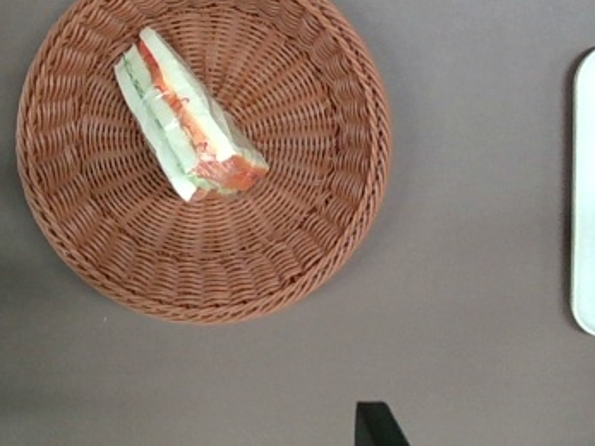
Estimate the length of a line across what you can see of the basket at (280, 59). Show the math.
Physical size ≈ 29.1 cm
Opposite edges: (18, 138), (390, 138)
Size in pixels = 390 - 18 = 372 px
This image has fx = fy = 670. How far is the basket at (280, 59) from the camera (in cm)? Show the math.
Depth = focal length * physical size / size in pixels = 670 * 29.1 / 372 = 52.4 cm
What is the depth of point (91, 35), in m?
0.524
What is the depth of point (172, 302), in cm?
55.0
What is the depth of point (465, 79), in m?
0.571
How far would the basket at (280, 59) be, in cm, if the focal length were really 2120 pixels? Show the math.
Depth = focal length * physical size / size in pixels = 2120 * 29.1 / 372 = 165.8 cm
